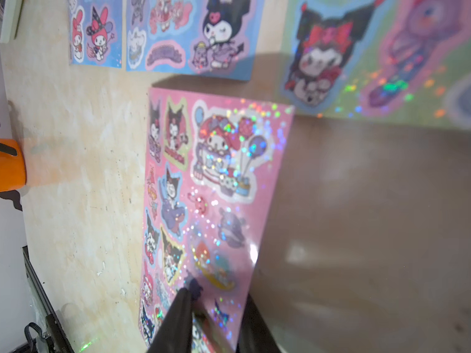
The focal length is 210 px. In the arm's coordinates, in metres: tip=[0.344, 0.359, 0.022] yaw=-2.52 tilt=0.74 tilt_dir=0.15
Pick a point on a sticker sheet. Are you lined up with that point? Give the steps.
Sticker sheet: pixel (185, 36)
Where the gripper would land if lowered vertically: (213, 298)
Error right in the image ≈ -0.016 m
Error up in the image ≈ 0.106 m
Image right, in the arm's axes = (cos(yaw), sin(yaw)) = (cos(-2.52), sin(-2.52)) = (-0.813, -0.582)
Image up, in the arm's axes = (-sin(yaw), cos(yaw)) = (0.582, -0.813)
Move = error right × image right + error up × image up = -0.016 × (-0.813, -0.582) + 0.106 × (0.582, -0.813) = (0.075, -0.077) m
Target = tip + move = (0.344, 0.359) + (0.075, -0.077) = (0.419, 0.282) m
Distance to move = √(0.075² + (-0.077)²) = 0.107 m
Lined up (within 0.02 m)? 0.107 ≥ 0.02, so no
